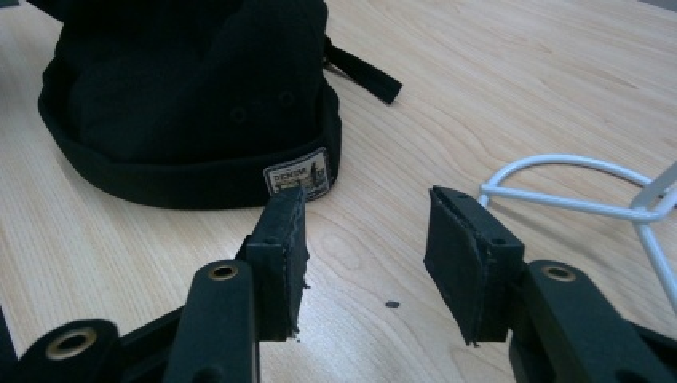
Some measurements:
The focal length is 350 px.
Comparing the point at 562,27 and the cap near 192,104, the smaller distance from the camera belongs to the cap near 192,104.
Out of the point at 246,280 and the point at 170,260, closest to the camera is the point at 246,280.
In the real scene, the point at 562,27 and the point at 246,280 are separated by 40.3 centimeters, point to point.
The distance from the camera to the point at 51,222 comes out to 17.9 centimeters.
Of the point at 636,23 and the point at 110,206, the camera is farther from the point at 636,23.
The point at 492,173 lies at roughly 21.0 centimeters from the camera.
The cap near 192,104 and the point at 110,206 sit about 7.7 centimeters from each other.
